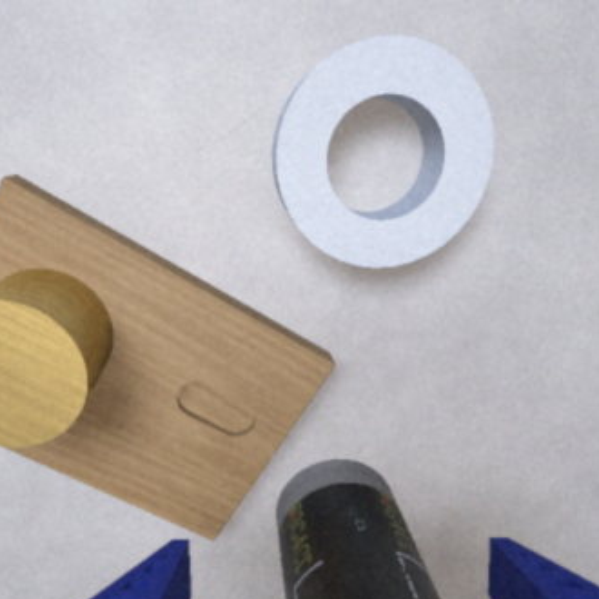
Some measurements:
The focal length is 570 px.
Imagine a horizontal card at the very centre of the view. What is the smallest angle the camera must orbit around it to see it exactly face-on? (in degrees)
17
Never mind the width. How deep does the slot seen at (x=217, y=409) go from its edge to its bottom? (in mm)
3
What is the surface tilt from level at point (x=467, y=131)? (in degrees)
0
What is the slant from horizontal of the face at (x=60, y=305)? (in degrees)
90
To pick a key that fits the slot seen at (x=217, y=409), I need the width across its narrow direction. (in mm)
13
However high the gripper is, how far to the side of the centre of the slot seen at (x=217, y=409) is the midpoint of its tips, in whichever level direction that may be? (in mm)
33
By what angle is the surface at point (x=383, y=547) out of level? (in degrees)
90
